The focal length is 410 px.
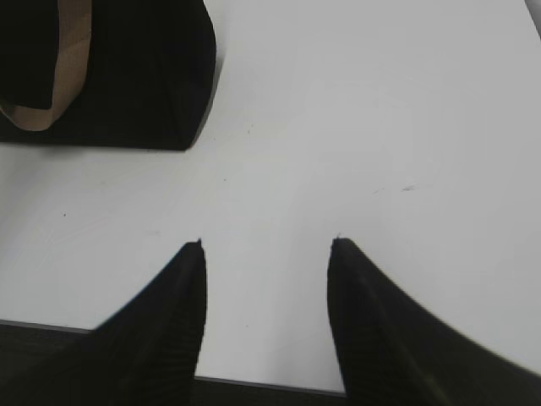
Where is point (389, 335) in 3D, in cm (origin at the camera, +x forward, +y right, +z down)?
(7.4, 2.1, 2.6)

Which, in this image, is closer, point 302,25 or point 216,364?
point 216,364

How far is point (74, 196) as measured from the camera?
39.9 cm

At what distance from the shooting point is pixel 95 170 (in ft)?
1.36

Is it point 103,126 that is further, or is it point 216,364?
point 103,126

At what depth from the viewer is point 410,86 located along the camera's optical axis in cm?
45.0

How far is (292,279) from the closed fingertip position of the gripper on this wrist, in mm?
231

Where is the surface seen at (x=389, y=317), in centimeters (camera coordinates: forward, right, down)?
(8.0, 2.2, 2.5)

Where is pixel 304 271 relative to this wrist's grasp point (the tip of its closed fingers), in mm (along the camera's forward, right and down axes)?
(228, 28, 45)

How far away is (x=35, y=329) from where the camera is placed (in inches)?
13.12

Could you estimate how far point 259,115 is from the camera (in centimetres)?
44.3

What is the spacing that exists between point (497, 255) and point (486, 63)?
22.9 cm

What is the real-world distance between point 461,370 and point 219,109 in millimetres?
413

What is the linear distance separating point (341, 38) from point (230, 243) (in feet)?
0.94

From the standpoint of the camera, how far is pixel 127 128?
1.331ft

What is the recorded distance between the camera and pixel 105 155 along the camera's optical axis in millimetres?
422

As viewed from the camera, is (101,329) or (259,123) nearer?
(101,329)

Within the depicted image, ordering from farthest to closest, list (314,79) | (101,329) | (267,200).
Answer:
(314,79) → (267,200) → (101,329)

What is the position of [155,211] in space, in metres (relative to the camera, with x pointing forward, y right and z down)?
(0.386, -0.108, 0.023)

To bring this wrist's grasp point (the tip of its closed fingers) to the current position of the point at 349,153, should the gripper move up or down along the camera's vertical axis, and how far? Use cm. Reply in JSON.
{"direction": "up", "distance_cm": 5.9}

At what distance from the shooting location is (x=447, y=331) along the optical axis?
0.08 meters

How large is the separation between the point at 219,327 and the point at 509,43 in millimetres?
440

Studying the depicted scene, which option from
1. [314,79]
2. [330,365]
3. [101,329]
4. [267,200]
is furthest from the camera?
[314,79]

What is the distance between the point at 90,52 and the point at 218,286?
0.23 metres

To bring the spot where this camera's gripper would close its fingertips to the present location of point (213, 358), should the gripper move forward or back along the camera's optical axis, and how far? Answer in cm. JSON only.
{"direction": "forward", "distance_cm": 19.6}

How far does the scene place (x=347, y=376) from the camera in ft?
0.34

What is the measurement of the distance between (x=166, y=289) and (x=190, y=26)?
13.95 inches
